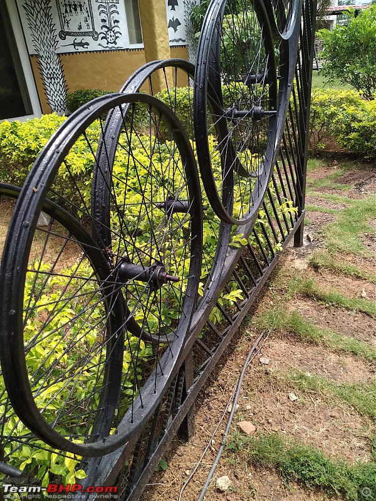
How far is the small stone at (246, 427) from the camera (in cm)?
204.9
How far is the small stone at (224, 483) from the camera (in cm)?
179.6
